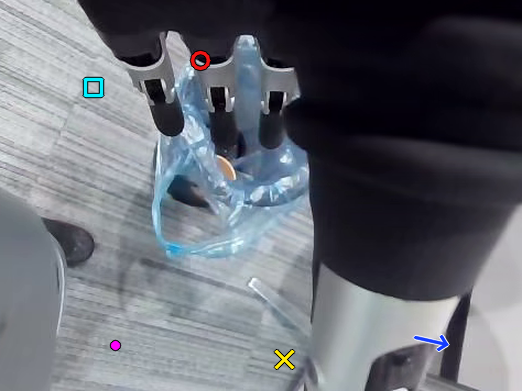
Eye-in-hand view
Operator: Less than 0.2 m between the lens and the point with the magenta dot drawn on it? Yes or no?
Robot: no
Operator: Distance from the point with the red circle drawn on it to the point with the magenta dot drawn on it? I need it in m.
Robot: 0.567 m
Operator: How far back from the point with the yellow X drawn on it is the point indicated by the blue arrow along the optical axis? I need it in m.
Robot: 0.230 m
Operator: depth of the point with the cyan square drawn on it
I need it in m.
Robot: 0.569 m
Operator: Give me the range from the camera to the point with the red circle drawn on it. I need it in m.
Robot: 0.130 m
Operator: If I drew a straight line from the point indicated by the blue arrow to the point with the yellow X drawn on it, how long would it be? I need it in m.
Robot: 0.547 m
